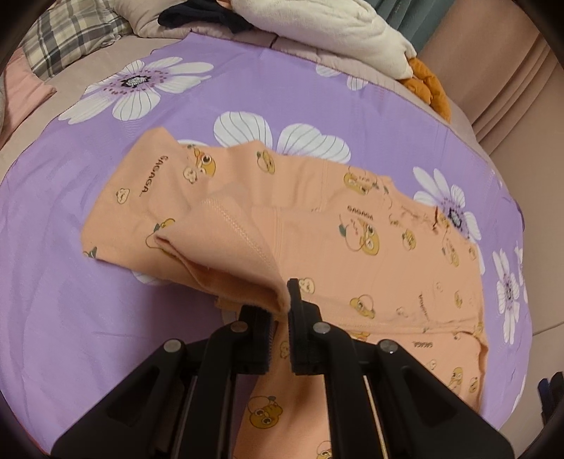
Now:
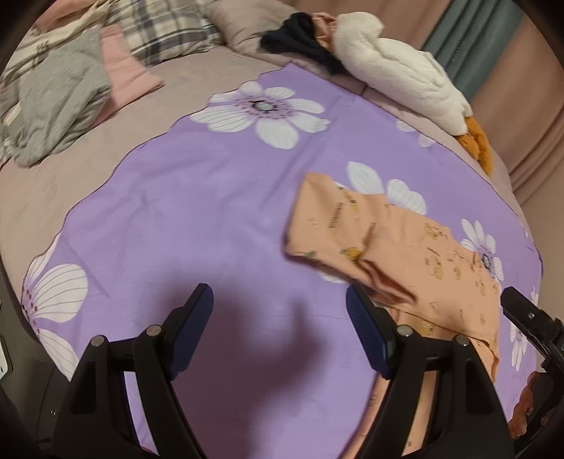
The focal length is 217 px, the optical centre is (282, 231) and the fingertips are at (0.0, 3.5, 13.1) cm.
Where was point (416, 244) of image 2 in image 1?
[324, 205]
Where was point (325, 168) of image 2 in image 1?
[175, 127]
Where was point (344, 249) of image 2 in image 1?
[157, 224]
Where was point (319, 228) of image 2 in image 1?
[127, 201]
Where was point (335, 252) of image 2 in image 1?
[136, 236]
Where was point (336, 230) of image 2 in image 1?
[148, 195]
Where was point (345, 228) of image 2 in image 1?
[161, 191]
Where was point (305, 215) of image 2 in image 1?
[115, 189]
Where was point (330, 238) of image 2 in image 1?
[137, 211]
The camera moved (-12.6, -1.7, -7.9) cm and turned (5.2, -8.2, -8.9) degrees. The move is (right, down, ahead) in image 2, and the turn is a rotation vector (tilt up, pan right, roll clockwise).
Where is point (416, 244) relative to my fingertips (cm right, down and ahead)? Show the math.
In image 1: (324, 205)
Lens distortion: too large to triangulate
Estimated depth ≈ 27.3 cm
Right of the camera ≈ 19.6 cm
Down from the camera ≈ 1.9 cm
From the fingertips = (right, down, depth) - fingertips = (19.6, 1.9, 27.3) - (0.0, 3.5, 13.1) = (19.6, -1.6, 14.2) cm
Would closing now pinch that exact spot? no
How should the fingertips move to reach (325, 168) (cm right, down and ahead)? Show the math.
In image 1: (175, 127)
Lens distortion: too large to triangulate
Estimated depth ≈ 29.8 cm
Right of the camera ≈ 6.1 cm
Down from the camera ≈ -8.9 cm
From the fingertips = (right, down, depth) - fingertips = (6.1, -8.9, 29.8) - (0.0, 3.5, 13.1) = (6.1, -12.4, 16.7) cm
Would closing now pinch that exact spot? no
